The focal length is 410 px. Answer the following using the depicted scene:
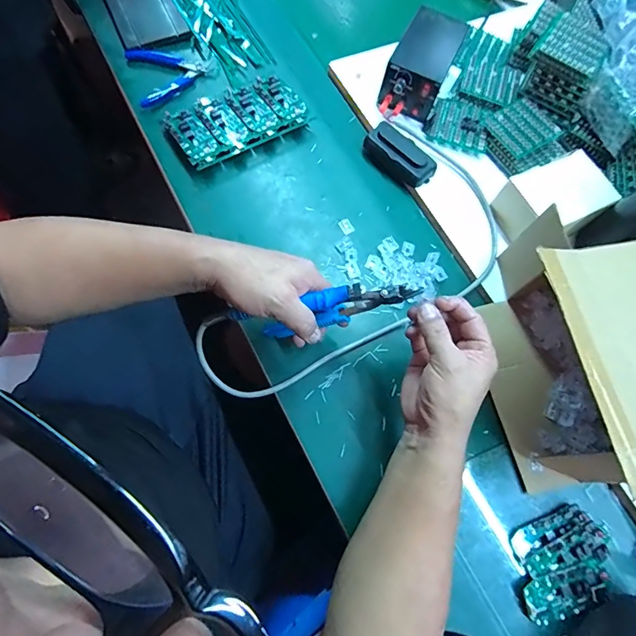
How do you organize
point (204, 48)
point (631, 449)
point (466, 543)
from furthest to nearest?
point (204, 48)
point (466, 543)
point (631, 449)

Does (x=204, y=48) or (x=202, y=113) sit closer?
(x=202, y=113)

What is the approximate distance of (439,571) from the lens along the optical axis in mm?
361

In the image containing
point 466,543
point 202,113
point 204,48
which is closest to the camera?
point 466,543

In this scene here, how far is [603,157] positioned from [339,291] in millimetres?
495

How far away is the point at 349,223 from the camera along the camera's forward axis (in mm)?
558

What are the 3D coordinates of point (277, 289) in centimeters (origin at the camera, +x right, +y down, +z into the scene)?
(-3.7, -2.6, 37.4)

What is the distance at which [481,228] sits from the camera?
0.566m

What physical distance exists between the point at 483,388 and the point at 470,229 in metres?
0.273

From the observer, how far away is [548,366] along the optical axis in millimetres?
499

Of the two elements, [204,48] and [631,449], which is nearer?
[631,449]

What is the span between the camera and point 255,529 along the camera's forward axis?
0.564 metres

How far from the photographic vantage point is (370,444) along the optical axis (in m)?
0.470

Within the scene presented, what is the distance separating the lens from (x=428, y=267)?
0.546 m

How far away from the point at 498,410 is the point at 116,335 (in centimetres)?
53.4

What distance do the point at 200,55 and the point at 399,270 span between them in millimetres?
462

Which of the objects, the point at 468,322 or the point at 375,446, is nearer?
the point at 468,322

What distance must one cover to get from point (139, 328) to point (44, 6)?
46.1 cm

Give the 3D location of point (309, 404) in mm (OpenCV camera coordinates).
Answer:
(-9, 101, 479)

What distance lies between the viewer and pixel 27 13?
55.7cm

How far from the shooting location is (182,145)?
56.3 cm

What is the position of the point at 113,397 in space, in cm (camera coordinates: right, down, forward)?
(-29.7, 11.5, 59.7)

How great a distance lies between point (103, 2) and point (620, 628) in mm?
1052
